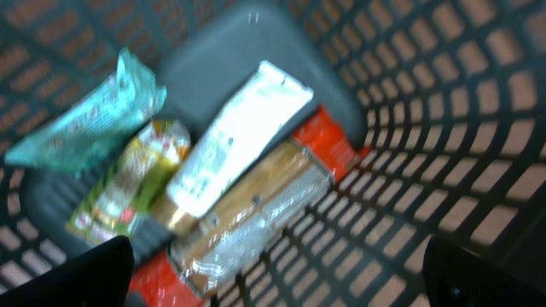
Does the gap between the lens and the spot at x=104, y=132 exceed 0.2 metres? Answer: Yes
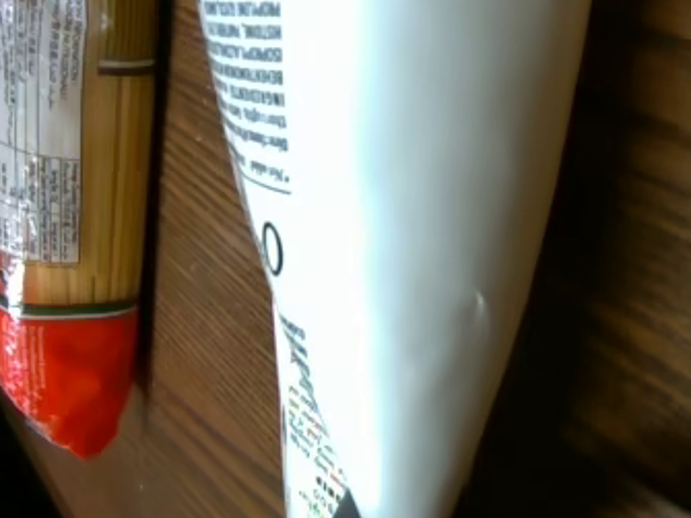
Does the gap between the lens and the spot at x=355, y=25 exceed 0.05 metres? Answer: Yes
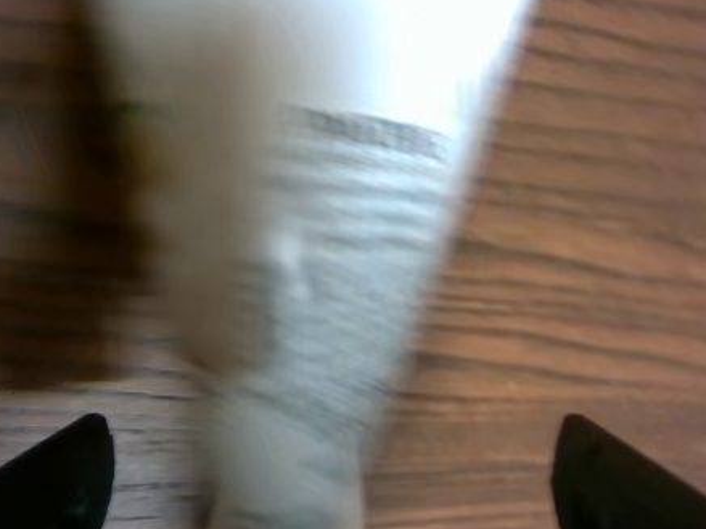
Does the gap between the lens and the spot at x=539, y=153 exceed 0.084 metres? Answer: Yes
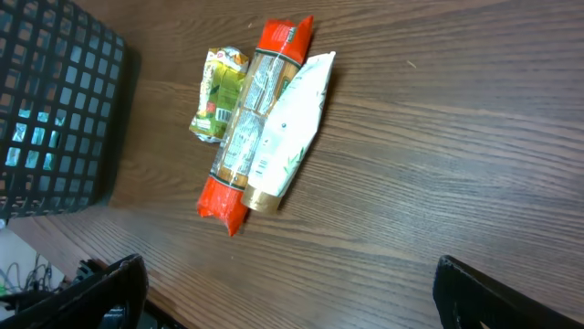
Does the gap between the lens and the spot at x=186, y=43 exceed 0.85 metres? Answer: No
